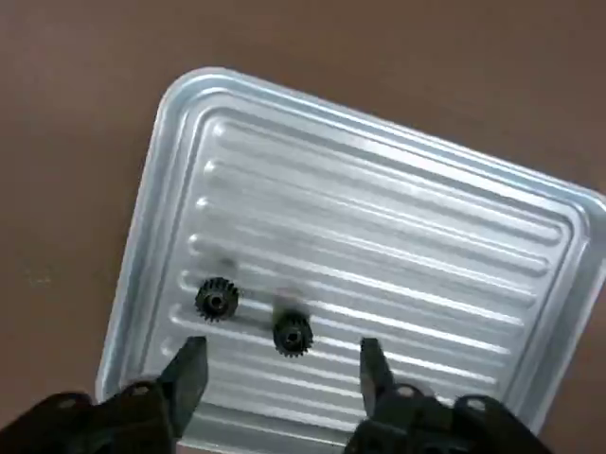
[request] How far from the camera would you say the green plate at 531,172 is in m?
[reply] Not in this picture.
[request] Please report the distance between the lens and point 399,359. In m, please.
[reply] 0.21 metres.
[request] Locate the tray and estimate the distance from the camera (m).
[reply] 398,236, 0.20 metres
[request] Determine the distance from point 339,374 to point 235,266. In m, please.
[reply] 0.09 metres.
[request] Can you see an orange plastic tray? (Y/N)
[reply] N.
